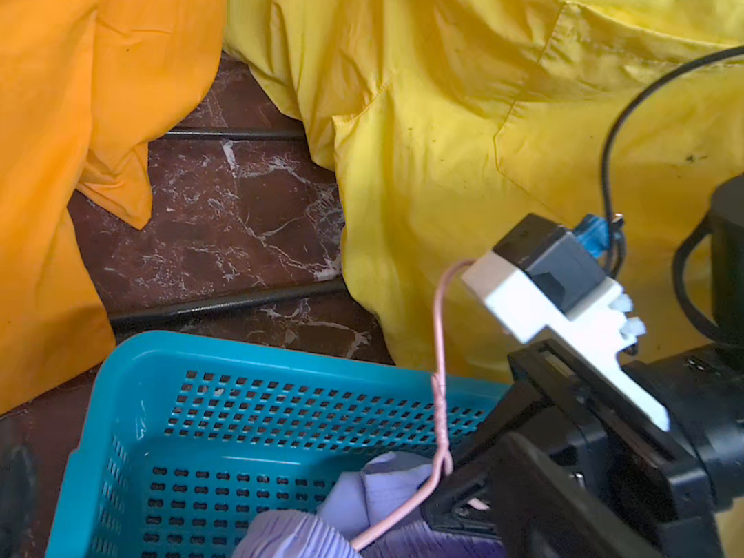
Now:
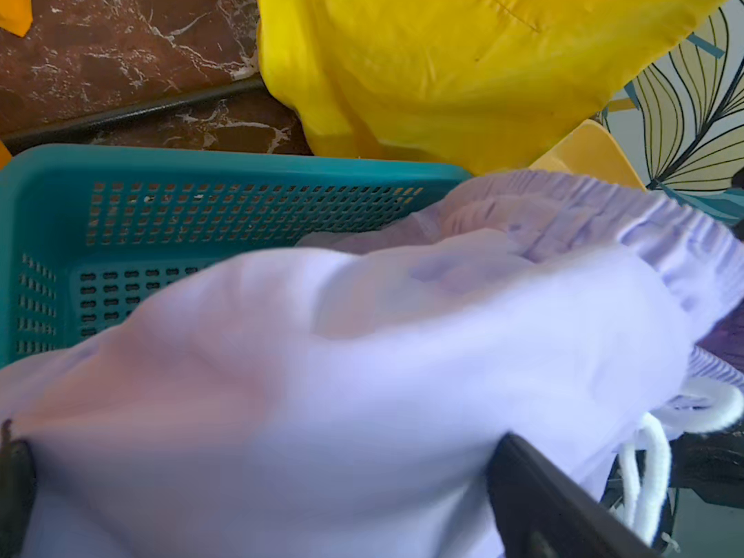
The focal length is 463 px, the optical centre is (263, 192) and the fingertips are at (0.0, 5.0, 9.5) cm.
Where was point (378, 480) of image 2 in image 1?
out of view
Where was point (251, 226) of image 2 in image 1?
[328, 435]
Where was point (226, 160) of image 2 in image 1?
[312, 362]
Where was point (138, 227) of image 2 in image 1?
[217, 422]
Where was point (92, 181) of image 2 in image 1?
[185, 371]
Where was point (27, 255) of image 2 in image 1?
[117, 441]
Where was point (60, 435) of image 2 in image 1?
out of view
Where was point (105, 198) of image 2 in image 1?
[193, 388]
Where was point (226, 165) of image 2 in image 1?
[312, 368]
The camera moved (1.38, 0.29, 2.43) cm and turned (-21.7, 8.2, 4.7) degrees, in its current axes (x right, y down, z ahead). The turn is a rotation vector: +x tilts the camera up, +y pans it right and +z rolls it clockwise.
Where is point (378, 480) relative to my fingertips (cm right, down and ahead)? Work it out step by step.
Match in image 1: out of view, so can't triangulate
Depth: about 8.7 cm
Right of the camera: about 2.2 cm
Down from the camera: about 5.1 cm
Offset = (right, down, depth) - fingertips = (2.2, 5.1, 8.7) - (0.0, 5.0, 9.5) = (2.2, 0.1, -0.8) cm
Between the fingers? maybe
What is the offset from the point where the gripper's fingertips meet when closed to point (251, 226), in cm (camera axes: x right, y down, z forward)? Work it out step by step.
Match in image 1: (328, 435)
Lens distortion: small, but non-square pixels can throw off triangulation
Depth: about 35.5 cm
Right of the camera: about -0.9 cm
Down from the camera: about 2.4 cm
Offset = (right, down, depth) - fingertips = (-0.9, 2.4, 35.5) - (0.0, 5.0, 9.5) = (-0.9, -2.6, 26.0) cm
Between the fingers? no
